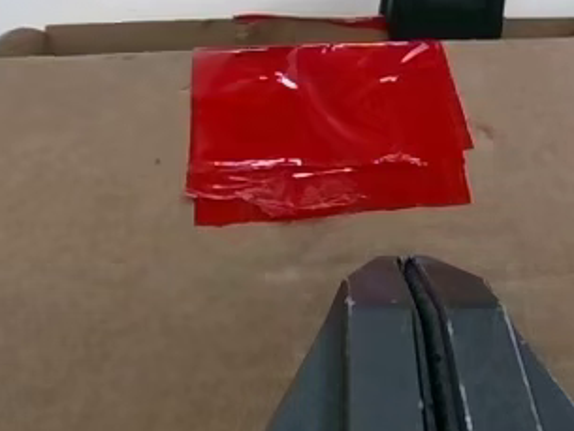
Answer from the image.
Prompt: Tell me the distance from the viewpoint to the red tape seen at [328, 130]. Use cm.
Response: 12.3 cm

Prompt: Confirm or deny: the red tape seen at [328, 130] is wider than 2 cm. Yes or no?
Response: yes

